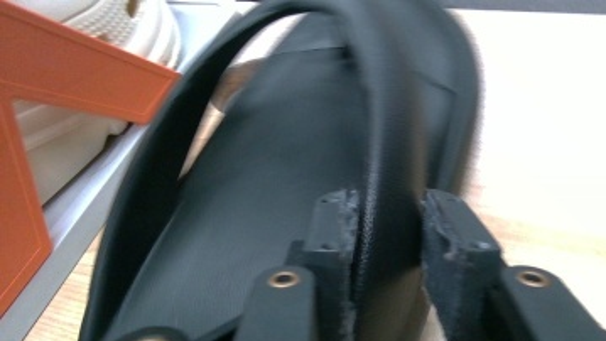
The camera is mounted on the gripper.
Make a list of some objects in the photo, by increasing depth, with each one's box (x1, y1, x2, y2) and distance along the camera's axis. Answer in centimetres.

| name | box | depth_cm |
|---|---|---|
| orange plastic frame | [0, 0, 179, 316] | 13.5 |
| white shoe | [12, 0, 181, 204] | 15.8 |

